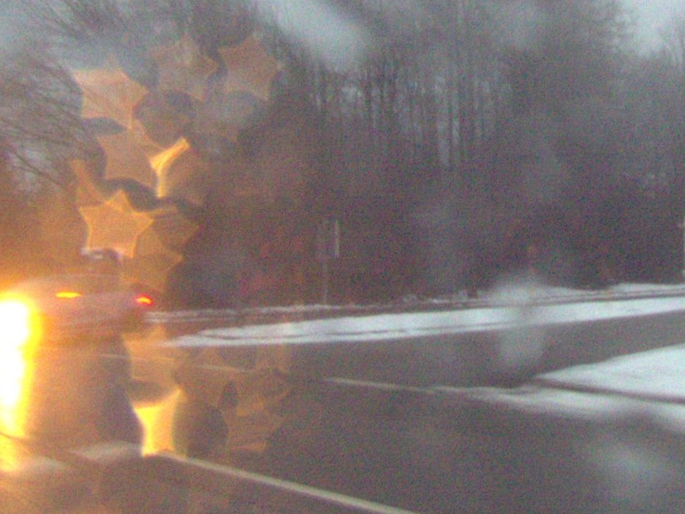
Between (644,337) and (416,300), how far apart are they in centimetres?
2159

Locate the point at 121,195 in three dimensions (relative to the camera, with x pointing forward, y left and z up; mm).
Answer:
(50159, 12233, 3399)

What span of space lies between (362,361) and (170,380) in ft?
9.46

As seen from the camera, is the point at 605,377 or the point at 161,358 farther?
the point at 161,358

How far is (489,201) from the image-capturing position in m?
42.7

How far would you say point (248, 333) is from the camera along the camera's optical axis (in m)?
17.8

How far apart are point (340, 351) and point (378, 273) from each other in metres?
23.8

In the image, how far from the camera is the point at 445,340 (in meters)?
17.1

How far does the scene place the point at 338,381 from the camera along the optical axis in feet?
36.4

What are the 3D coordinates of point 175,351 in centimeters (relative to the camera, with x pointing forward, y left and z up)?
(1614, 299, -170)

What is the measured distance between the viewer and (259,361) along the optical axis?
548 inches

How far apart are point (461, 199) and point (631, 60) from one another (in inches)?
1759

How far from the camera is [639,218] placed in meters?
46.0

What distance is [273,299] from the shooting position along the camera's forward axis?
3793 centimetres

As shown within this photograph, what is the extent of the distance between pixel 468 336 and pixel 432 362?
5205 millimetres

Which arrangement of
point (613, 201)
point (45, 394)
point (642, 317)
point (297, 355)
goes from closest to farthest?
point (45, 394) < point (297, 355) < point (642, 317) < point (613, 201)

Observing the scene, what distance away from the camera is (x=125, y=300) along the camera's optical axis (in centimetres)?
1960

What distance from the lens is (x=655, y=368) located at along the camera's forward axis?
30.9 ft

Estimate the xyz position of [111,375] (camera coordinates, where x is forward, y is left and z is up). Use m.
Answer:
(12.57, 3.19, -1.63)

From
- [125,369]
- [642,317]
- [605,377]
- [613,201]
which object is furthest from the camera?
[613,201]

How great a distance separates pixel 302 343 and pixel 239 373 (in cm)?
463

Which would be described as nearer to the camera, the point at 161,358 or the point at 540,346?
the point at 540,346

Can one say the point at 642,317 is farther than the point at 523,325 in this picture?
Yes
